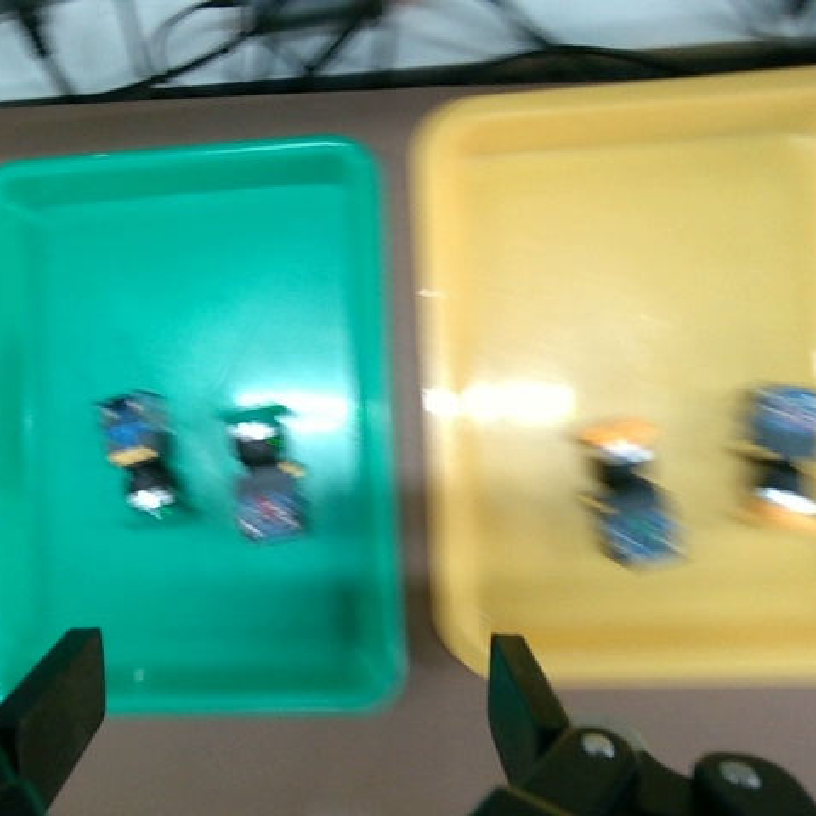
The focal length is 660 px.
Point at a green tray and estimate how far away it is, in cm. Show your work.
Position in the image: (208, 279)
Edges: (164, 149), (193, 711)
Apparent size = √((193 - 164)² + (711 - 149)²) = 563 px
True size ≈ 33.0 cm
Distance from the camera = focal length × true size / apparent size = 660 × 33.0 / 563 = 38.7 cm
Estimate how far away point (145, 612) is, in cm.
40.4
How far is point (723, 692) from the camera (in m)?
0.376
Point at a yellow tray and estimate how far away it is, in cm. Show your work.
Position in the image: (653, 250)
Edges: (647, 84), (661, 680)
Apparent size = √((661 - 647)² + (680 - 84)²) = 596 px
True size ≈ 33.4 cm
Distance from the camera = focal length × true size / apparent size = 660 × 33.4 / 596 = 37.0 cm
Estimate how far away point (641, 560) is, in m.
0.375
